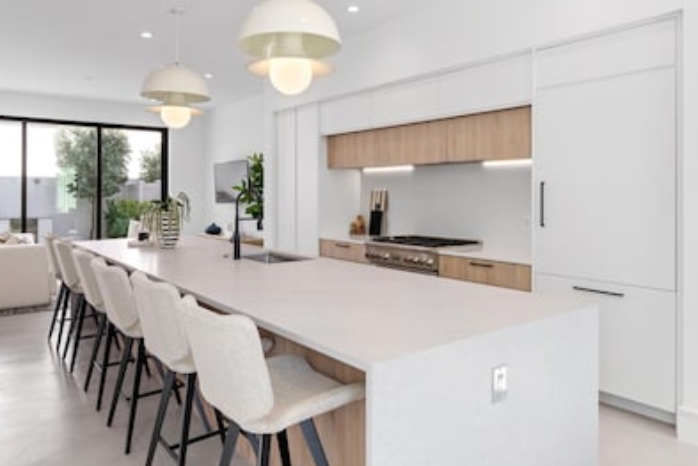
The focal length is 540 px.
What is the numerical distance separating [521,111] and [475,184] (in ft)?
3.33

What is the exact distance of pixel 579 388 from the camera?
2.14 meters

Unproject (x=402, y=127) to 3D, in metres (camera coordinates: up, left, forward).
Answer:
(0.97, -0.48, 4.78)

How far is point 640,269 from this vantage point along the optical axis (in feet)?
10.3

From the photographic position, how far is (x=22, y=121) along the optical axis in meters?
8.01

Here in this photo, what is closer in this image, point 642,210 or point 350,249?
point 642,210

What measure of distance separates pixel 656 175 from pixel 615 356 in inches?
43.4

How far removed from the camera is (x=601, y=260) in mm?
3310

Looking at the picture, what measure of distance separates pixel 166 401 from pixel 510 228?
2.96 meters

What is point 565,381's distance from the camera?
2.08 meters

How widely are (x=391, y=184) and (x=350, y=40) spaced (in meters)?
1.50

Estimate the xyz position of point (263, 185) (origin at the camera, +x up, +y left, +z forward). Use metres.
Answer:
(0.63, 1.11, 6.94)

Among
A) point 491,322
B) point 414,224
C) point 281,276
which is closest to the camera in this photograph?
point 491,322

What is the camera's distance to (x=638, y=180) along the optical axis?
10.2ft

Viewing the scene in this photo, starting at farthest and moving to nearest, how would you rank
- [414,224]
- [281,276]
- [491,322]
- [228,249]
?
[414,224]
[228,249]
[281,276]
[491,322]

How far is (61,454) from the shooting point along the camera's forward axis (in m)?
2.78

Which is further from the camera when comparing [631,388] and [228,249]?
[228,249]

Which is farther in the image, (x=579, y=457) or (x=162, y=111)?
(x=162, y=111)

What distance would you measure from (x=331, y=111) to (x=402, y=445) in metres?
4.27

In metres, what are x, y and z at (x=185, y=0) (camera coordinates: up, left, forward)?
(1.84, 1.30, 4.08)

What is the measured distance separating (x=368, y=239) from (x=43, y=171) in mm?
5913

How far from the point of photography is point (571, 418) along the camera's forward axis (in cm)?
213

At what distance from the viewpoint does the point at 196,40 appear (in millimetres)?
5159
